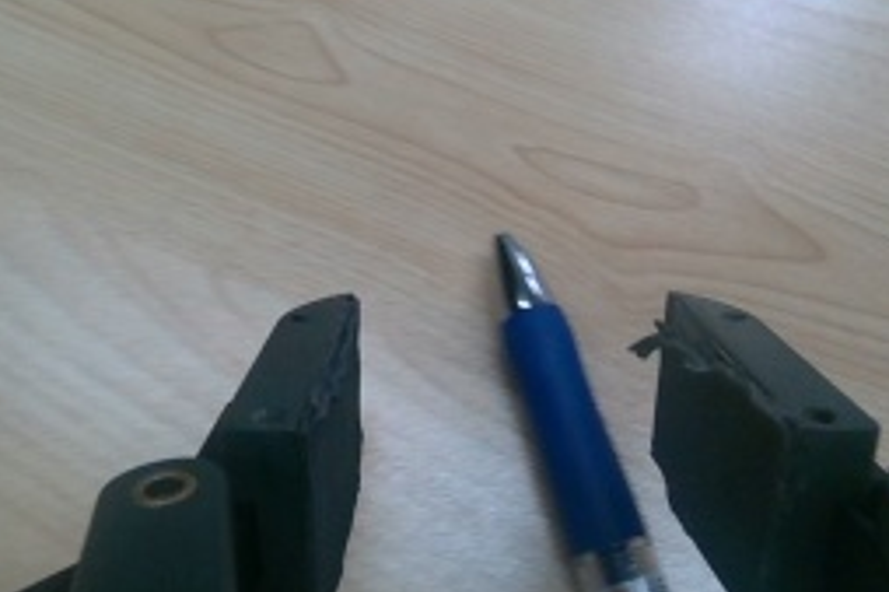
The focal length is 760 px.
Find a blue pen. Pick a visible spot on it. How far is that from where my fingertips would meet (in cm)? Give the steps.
Where the fingertips would meet: at (506, 355), depth ~ 11.2 cm
Blue pen: at (614, 569), depth ~ 10.9 cm
Forward = object depth - fingertip depth = 10.9 - 11.2 = -0.3 cm
Right of the fingertips ~ 1.5 cm
Down from the fingertips ~ 3.0 cm
Total distance = sqrt(forward**2 + right**2 + down**2) = sqrt((-0.3)**2 + 1.5**2 + 3.0**2) = 3.4 cm
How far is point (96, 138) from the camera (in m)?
0.142
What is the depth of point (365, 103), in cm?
15.0
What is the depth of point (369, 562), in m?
0.113
